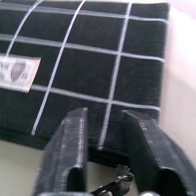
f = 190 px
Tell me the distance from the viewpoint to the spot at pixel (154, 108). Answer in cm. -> 10.8 cm
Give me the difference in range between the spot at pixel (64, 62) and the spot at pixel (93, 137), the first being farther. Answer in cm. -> 2.0 cm
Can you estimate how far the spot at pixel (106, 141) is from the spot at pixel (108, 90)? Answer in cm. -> 2.9 cm
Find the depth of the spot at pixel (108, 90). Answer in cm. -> 10.9 cm
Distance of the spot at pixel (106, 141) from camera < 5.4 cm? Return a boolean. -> False
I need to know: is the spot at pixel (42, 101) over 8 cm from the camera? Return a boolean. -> True
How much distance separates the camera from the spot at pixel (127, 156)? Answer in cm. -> 9.0 cm
